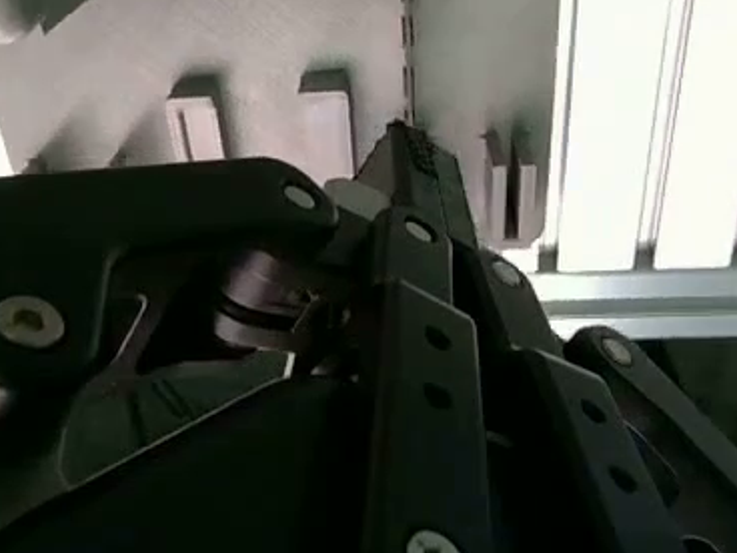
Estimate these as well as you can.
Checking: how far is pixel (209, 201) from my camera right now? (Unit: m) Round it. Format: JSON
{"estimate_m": 0.10}

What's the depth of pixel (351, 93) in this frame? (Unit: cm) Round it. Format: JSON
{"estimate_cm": 28}

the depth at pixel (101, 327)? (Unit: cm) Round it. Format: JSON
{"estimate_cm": 8}

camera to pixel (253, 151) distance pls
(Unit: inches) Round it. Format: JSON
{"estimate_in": 12}

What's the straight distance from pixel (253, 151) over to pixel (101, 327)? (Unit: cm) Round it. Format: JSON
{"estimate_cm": 23}

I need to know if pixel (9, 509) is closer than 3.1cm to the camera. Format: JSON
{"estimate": false}

